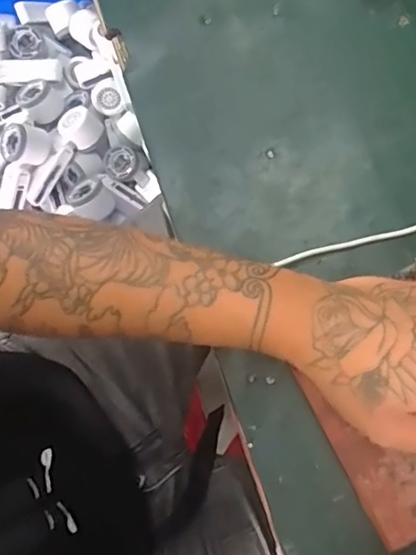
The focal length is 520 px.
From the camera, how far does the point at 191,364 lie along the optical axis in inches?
25.02

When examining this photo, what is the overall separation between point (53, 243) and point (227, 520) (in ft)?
1.21

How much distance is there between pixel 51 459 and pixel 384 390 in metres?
0.24

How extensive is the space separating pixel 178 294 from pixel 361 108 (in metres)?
0.21

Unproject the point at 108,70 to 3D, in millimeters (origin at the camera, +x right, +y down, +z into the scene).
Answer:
(-168, -351, 858)

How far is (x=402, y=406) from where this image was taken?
0.985 feet

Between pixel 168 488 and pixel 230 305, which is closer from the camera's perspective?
pixel 230 305

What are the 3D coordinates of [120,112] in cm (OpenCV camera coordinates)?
(-14.4, -27.4, 84.9)

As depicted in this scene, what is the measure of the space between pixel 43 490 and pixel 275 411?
16.2 cm

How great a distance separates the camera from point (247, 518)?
579 mm

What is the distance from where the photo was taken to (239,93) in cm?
41.3

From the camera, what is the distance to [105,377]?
57.1 centimetres

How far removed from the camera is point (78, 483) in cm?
43.5

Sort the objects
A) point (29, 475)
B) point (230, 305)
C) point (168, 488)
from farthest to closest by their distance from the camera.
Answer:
point (168, 488) → point (29, 475) → point (230, 305)

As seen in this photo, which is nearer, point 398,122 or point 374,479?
point 374,479

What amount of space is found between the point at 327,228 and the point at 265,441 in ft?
0.53

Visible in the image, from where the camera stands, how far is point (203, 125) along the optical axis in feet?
1.34

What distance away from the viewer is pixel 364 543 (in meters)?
0.40

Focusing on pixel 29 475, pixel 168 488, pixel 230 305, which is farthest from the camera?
pixel 168 488

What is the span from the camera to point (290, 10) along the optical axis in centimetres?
41.4

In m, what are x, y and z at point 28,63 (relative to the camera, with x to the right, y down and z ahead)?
(-0.305, -0.364, 0.873)

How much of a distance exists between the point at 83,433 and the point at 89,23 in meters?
0.69
